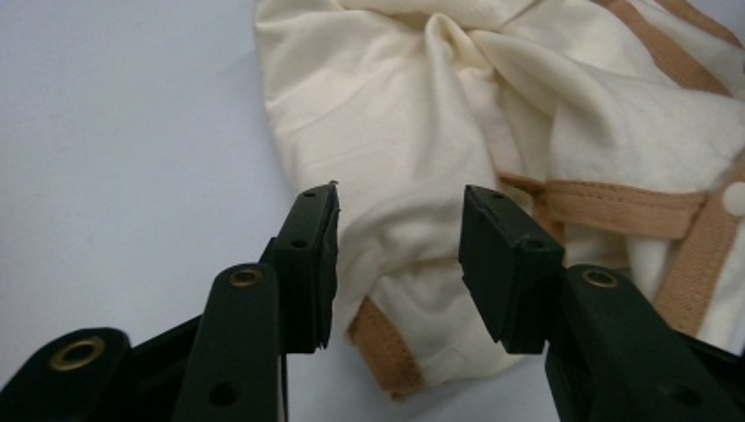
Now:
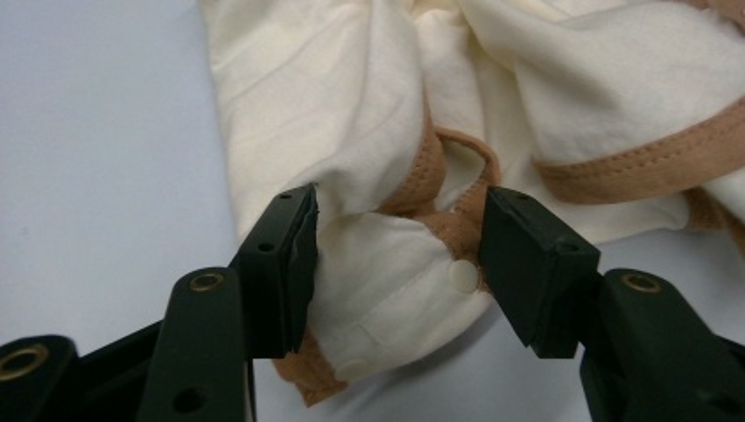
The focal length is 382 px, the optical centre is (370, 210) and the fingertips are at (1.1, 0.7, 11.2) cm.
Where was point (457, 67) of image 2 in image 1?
[495, 116]
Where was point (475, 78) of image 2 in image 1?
[508, 126]
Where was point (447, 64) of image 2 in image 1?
[487, 113]
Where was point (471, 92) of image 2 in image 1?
[507, 137]
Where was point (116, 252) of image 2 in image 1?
[174, 262]
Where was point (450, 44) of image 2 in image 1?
[488, 97]
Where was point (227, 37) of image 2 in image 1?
[284, 77]
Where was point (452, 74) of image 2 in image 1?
[491, 122]
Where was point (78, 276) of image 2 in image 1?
[137, 282]
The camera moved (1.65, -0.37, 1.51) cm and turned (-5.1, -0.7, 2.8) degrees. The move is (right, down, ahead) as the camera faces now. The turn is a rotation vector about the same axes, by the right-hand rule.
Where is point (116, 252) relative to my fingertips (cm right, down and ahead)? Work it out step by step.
In image 1: (174, 262)
Lens distortion: small
Corrected for the turn = (174, 262) rotated by (5.1, 0.7, -2.8) degrees = (184, 237)
Shift in x = 184 − 116 = 68 px
Pixels from centre = 184 − 370 = -186 px
Depth = (focal length × move right − pixels from centre × move ahead) / shift = (382 × 1.65 − (-186) × 1.51) / 68 = (630.3 − (-280.86)) / 68 = 911.16 / 68 = 13.4 cm
Right of the camera = (x − centre x) × depth / focal length = (116 − 370) × 13.4 / 382 = -8.9 cm
Down from the camera = (y − centre y) × depth / focal length = (252 − 210) × 13.4 / 382 = 1.5 cm
Offset = (right, down, depth) − fingertips = (-8.9, 1.5, 13.4) − (1.1, 0.7, 11.2) = (-10.0, 0.8, 2.2) cm
Between the fingers? no
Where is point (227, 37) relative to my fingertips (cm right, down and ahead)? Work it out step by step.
In image 1: (284, 77)
Lens distortion: small
Corrected for the turn = (284, 77) rotated by (5.1, 0.7, -2.8) degrees = (278, 42)
Shift in x = 278 − 227 = 51 px
Pixels from centre = 278 − 370 = -92 px
Depth = (focal length × move right − pixels from centre × move ahead) / shift = (382 × 1.65 − (-92) × 1.51) / 51 = (630.3 − (-138.92)) / 51 = 769.22 / 51 = 15.1 cm
Right of the camera = (x − centre x) × depth / focal length = (227 − 370) × 15.1 / 382 = -5.7 cm
Down from the camera = (y − centre y) × depth / focal length = (37 − 210) × 15.1 / 382 = -6.8 cm
Offset = (right, down, depth) − fingertips = (-5.7, -6.8, 15.1) − (1.1, 0.7, 11.2) = (-6.8, -7.5, 3.9) cm
Between the fingers? no
